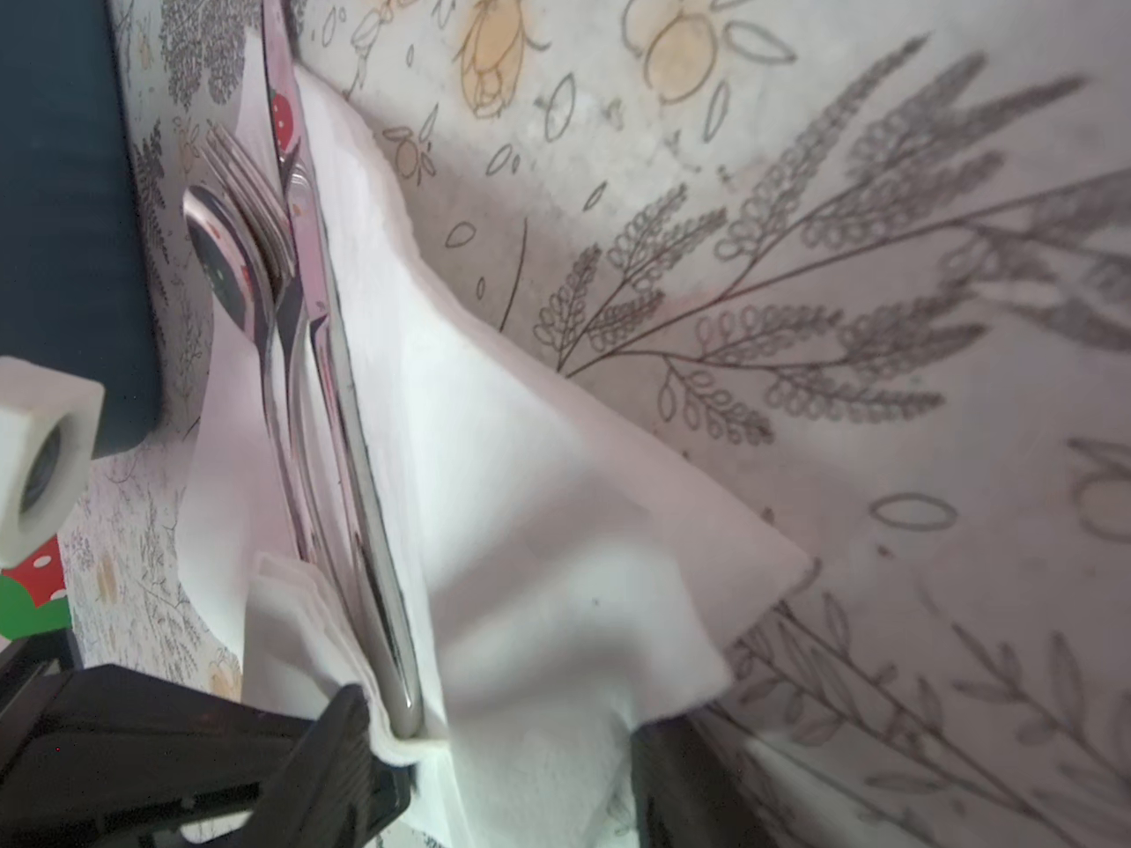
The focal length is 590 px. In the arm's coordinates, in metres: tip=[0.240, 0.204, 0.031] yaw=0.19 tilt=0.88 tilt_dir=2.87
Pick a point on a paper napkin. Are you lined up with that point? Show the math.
Paper napkin: at (535, 509)
Spot straight below the gripper: (556, 682)
Offset right in the picture ≈ -0.005 m
Offset up in the picture ≈ 0.029 m
Picture right, in the arm's axes = (cos(yaw), sin(yaw)) = (cos(0.19), sin(0.19)) = (0.982, 0.189)
Picture up, in the arm's axes = (-sin(yaw), cos(yaw)) = (-0.189, 0.982)
Move = offset right × picture right + offset up × picture up = -0.005 × (0.982, 0.189) + 0.029 × (-0.189, 0.982) = (-0.010, 0.028) m
Goal = tip + move = (0.240, 0.204) + (-0.010, 0.028) = (0.230, 0.232) m
Length of the move = √((-0.010)² + 0.028²) = 0.030 m
Lined up (within 0.02 m)? 0.030 ≥ 0.02, so no
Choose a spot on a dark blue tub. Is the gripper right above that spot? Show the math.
Dark blue tub: at (32, 170)
Spot straight below the gripper: (556, 682)
Offset right in the picture ≈ -0.237 m
Offset up in the picture ≈ 0.113 m
Picture right, in the arm's axes = (cos(yaw), sin(yaw)) = (cos(0.19), sin(0.19)) = (0.982, 0.189)
Picture up, in the arm's axes = (-sin(yaw), cos(yaw)) = (-0.189, 0.982)
Move = offset right × picture right + offset up × picture up = -0.237 × (0.982, 0.189) + 0.113 × (-0.189, 0.982) = (-0.254, 0.066) m
Goal = tip + move = (0.240, 0.204) + (-0.254, 0.066) = (-0.014, 0.270) m
Length of the move = √((-0.254)² + 0.066²) = 0.262 m
Lined up (within 0.02 m)? 0.262 ≥ 0.02, so no
